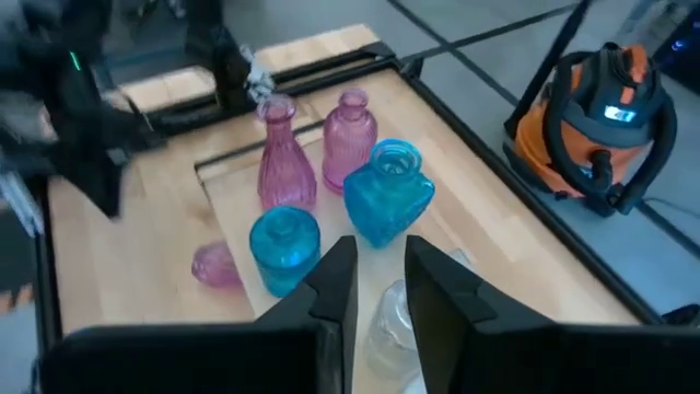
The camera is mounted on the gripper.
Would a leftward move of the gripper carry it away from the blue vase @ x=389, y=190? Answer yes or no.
Yes
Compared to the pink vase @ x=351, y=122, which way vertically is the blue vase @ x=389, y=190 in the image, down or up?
Down
